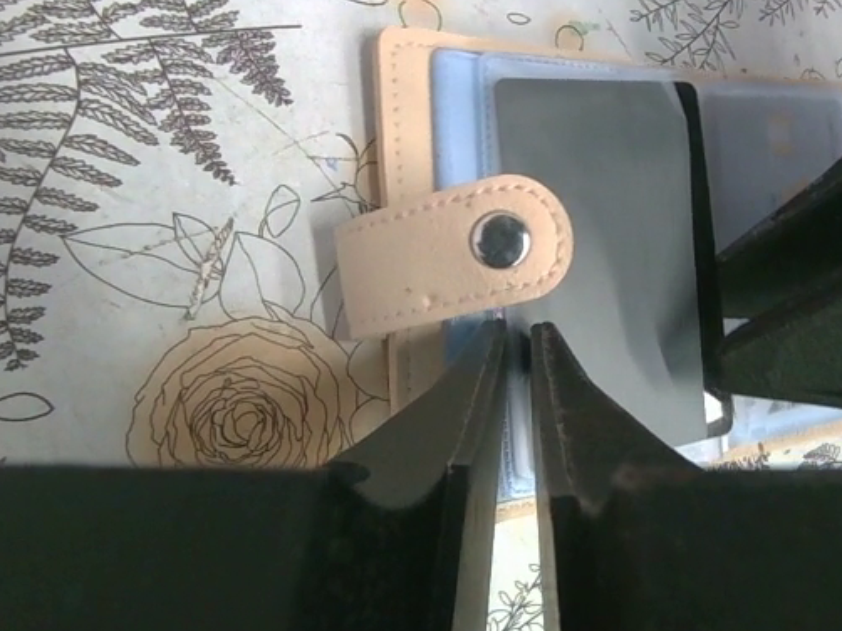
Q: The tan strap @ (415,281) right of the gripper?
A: no
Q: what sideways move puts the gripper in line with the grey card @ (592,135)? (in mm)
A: right 17
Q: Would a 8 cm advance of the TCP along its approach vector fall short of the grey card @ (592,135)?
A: no
